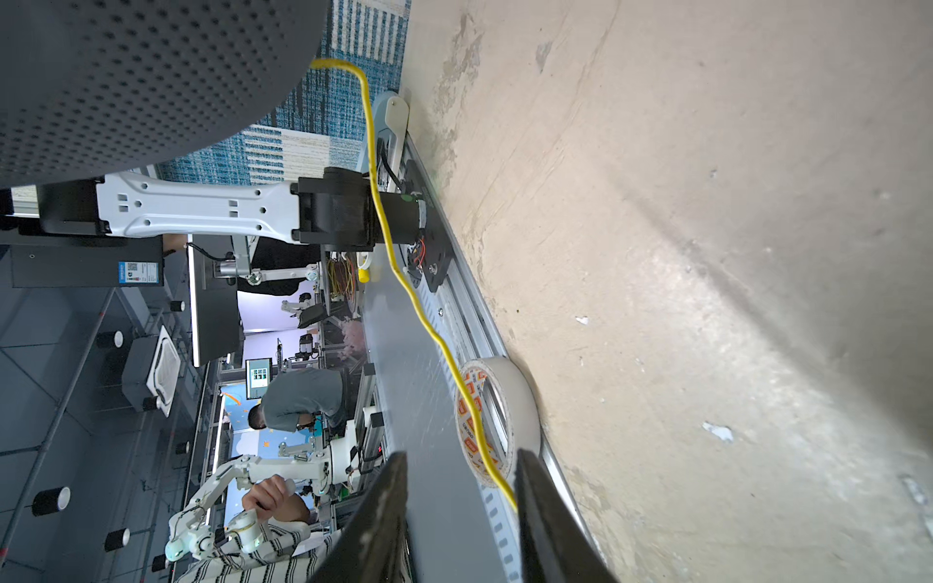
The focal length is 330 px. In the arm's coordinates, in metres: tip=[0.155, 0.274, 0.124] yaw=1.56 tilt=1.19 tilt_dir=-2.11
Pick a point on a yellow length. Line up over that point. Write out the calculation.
Yellow length: at (481, 436)
Where the gripper would land: (690, 413)
Error right in the picture: about -0.136 m
Error up in the picture: about -0.052 m
Picture right, in the arm's axes = (cos(yaw), sin(yaw)) = (cos(1.56), sin(1.56)) = (0.011, 1.000)
Picture up, in the arm's axes = (-sin(yaw), cos(yaw)) = (-1.000, 0.011)
Move = error right * picture right + error up * picture up = -0.136 * (0.011, 1.000) + (-0.052) * (-1.000, 0.011) = (0.051, -0.137) m
Goal = tip + move = (0.155, 0.274) + (0.051, -0.137) = (0.206, 0.137) m
Distance to move = sqrt(0.051^2 + (-0.137)^2) = 0.146 m
Lined up already (within 0.02 m)? 0.146 >= 0.02, so no
